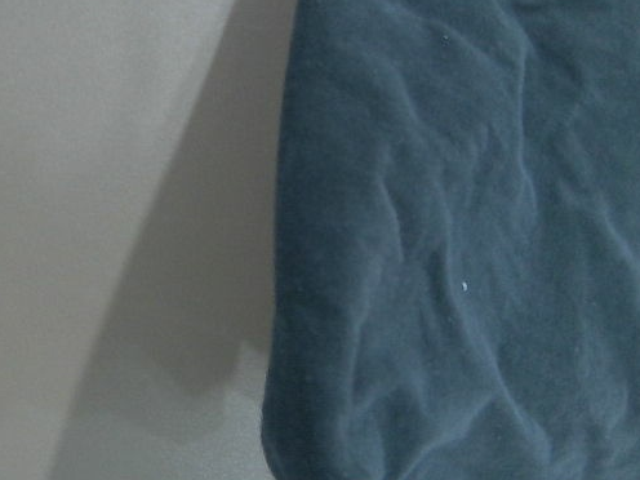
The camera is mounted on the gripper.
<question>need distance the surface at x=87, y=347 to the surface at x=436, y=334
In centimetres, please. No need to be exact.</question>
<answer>about 11 cm</answer>
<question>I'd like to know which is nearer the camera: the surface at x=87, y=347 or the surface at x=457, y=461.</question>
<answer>the surface at x=87, y=347</answer>
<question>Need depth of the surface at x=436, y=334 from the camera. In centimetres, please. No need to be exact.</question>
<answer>about 20 cm</answer>
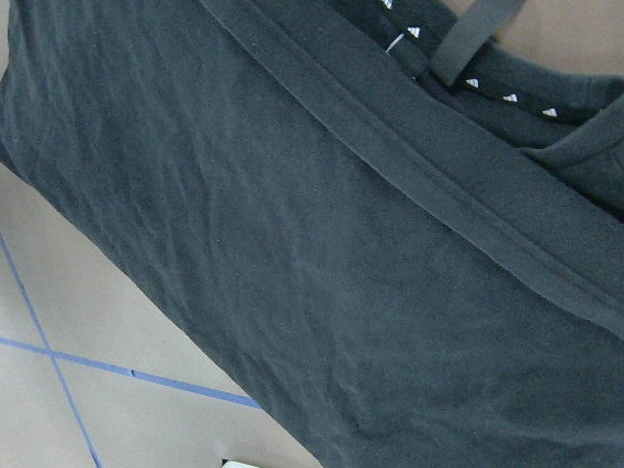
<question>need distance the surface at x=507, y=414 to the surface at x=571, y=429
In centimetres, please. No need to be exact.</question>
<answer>about 3 cm</answer>
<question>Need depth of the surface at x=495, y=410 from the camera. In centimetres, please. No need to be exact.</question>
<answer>about 31 cm</answer>
